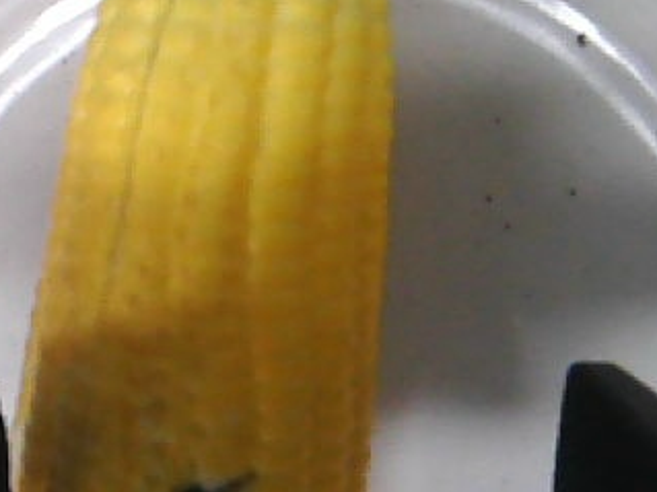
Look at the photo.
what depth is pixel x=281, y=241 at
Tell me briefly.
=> The range from the camera to pixel x=281, y=241 is 12.2 cm.
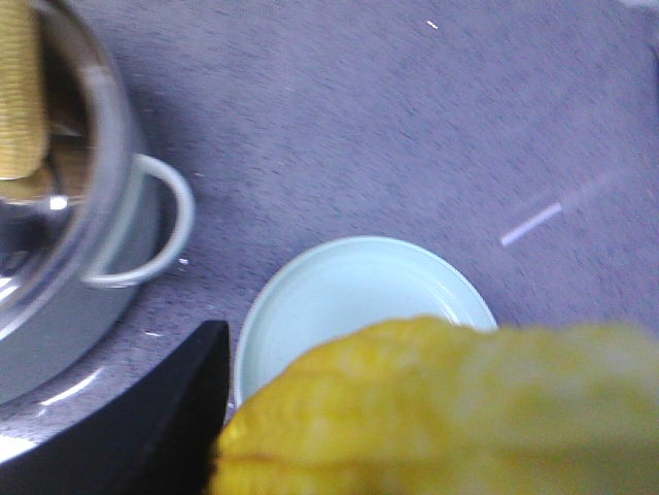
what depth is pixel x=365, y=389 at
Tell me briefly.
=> The range from the camera to pixel x=365, y=389 is 7.9 cm.
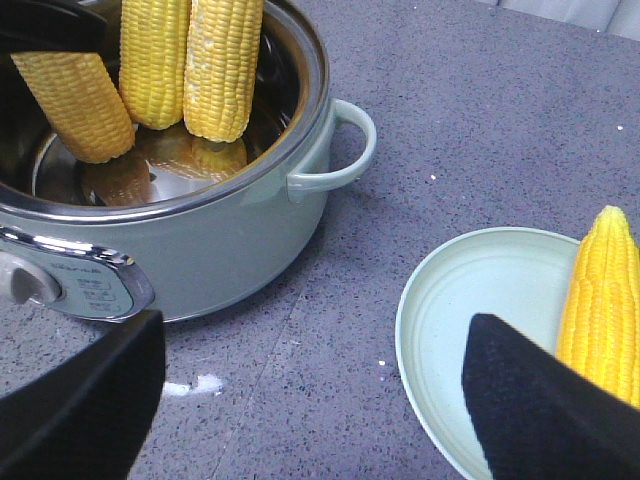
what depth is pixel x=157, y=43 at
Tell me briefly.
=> The range from the camera to pixel x=157, y=43 is 34.3 cm.
